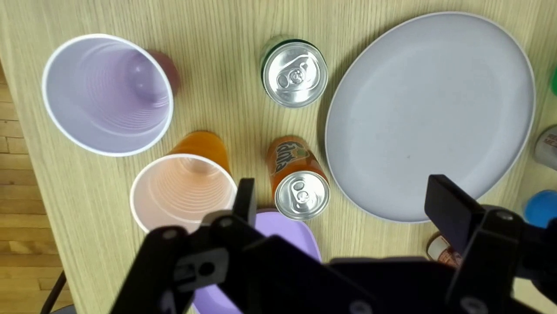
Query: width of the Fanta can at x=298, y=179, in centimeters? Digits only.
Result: 4.9
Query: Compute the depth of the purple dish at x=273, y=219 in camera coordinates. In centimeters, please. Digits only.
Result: 42.4
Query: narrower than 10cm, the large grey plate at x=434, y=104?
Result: nope
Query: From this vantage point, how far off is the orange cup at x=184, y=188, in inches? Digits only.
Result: 13.9
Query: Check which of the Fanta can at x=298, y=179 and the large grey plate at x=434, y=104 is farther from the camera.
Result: large grey plate
